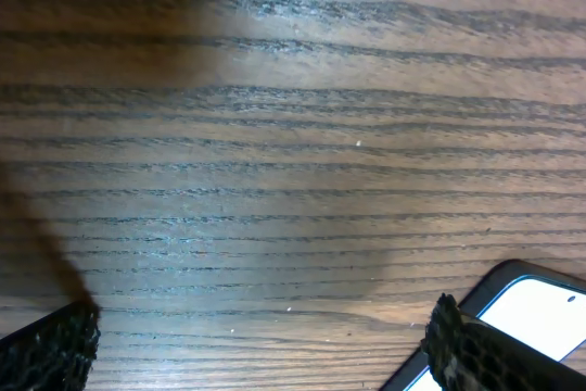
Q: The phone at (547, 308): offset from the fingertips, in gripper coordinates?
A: right by 10.9 centimetres; down by 2.6 centimetres; forward by 3.2 centimetres
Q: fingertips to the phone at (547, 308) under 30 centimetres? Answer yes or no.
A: yes
